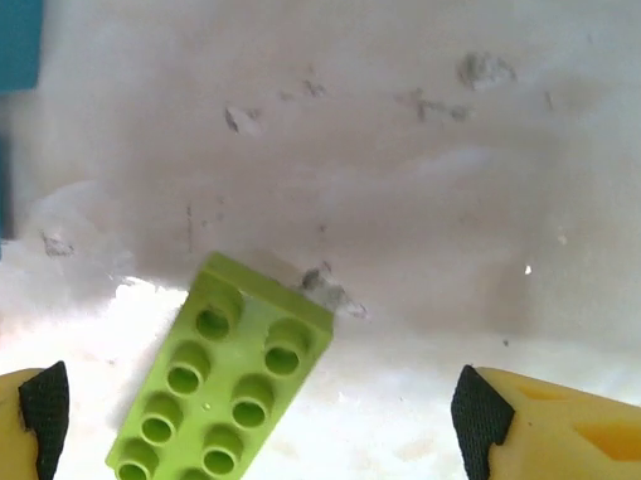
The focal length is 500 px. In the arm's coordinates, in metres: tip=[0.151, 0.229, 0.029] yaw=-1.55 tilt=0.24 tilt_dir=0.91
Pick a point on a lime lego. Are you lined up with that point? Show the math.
Lime lego: pixel (218, 396)
Where the gripper would land: (269, 353)
Error right in the image ≈ -0.012 m
Error up in the image ≈ -0.015 m
Image right, in the arm's axes = (cos(yaw), sin(yaw)) = (cos(-1.55), sin(-1.55)) = (0.021, -1.000)
Image up, in the arm's axes = (-sin(yaw), cos(yaw)) = (1.000, 0.021)
Move = error right * image right + error up * image up = -0.012 * (0.021, -1.000) + (-0.015) * (1.000, 0.021) = (-0.015, 0.012) m
New position = tip + move = (0.151, 0.229) + (-0.015, 0.012) = (0.136, 0.241) m
Length of the move = sqrt((-0.015)^2 + 0.012^2) = 0.019 m
Lined up (within 0.02 m)? 0.019 < 0.02, so yes
